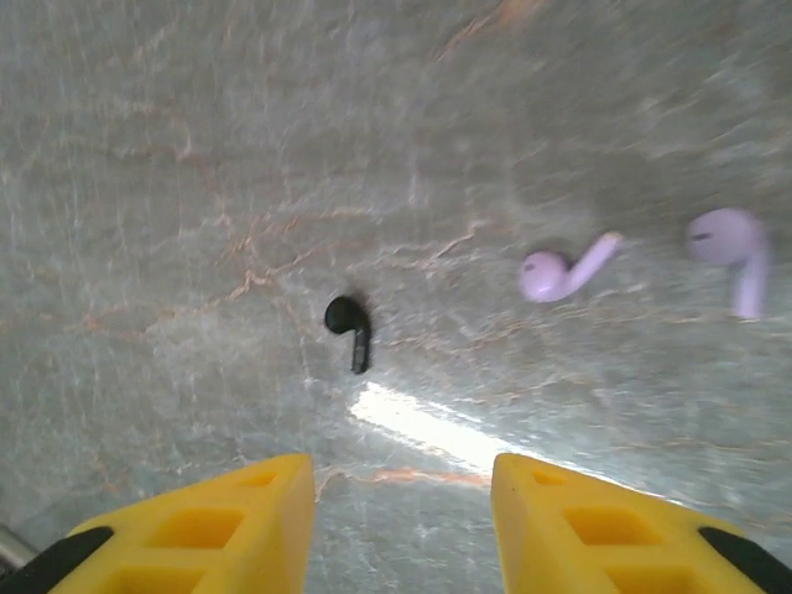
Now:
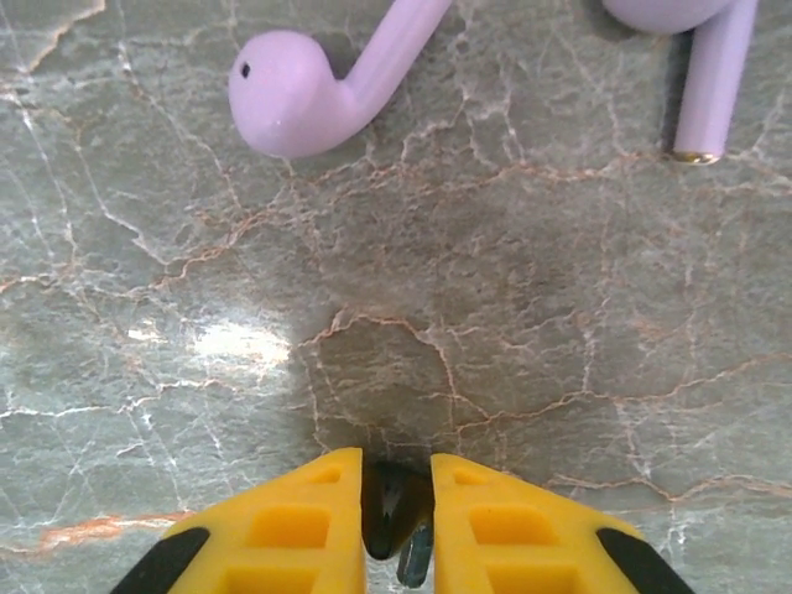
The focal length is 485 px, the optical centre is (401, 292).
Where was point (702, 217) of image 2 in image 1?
[755, 348]
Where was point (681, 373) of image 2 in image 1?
[752, 436]
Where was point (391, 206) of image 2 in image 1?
[585, 325]
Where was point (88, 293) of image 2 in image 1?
[434, 349]
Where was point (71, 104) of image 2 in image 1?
[448, 270]
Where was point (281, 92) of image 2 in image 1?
[544, 278]
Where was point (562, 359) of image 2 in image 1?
[676, 416]
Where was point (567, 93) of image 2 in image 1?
[676, 283]
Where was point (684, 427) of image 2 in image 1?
[758, 473]
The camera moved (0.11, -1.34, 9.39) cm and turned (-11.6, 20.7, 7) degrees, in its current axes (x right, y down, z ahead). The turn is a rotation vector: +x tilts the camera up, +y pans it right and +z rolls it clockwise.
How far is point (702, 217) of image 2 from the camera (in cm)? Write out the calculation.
Match in image 1: (755, 348)
Lens distortion: small
Corrected for the turn = (755, 348) rotated by (11.6, -20.7, -7) degrees = (534, 221)
Parallax in x = 534 - 702 = -168 px
Pixels from centre = 534 - 401 = 133 px
Depth = (focal length · move right - pixels from centre · move ahead) / parallax = (485 · 0.11 - 133 · 9.39) / (-168) = (53.35 - 1248.87) / (-168) = -1195.52 / (-168) = 7.1 cm
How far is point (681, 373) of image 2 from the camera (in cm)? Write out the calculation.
Match in image 1: (752, 436)
Lens distortion: small
Corrected for the turn = (752, 436) rotated by (11.6, -20.7, -7) degrees = (533, 293)
Parallax in x = 533 - 681 = -148 px
Pixels from centre = 533 - 401 = 132 px
Depth = (focal length · move right - pixels from centre · move ahead) / parallax = (485 · 0.11 - 132 · 9.39) / (-148) = (53.35 - 1239.48) / (-148) = -1186.13 / (-148) = 8.0 cm
